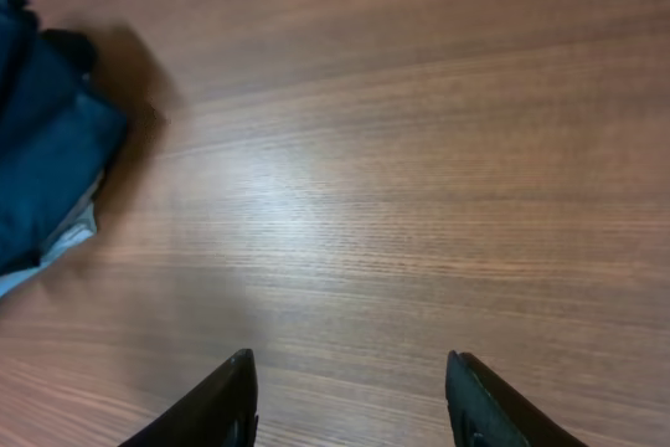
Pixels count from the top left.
Prompt: Is the navy fabric at column 46, row 129 within a radius of 30 cm around the gripper fingertips?
Options: Yes | No
Response: No

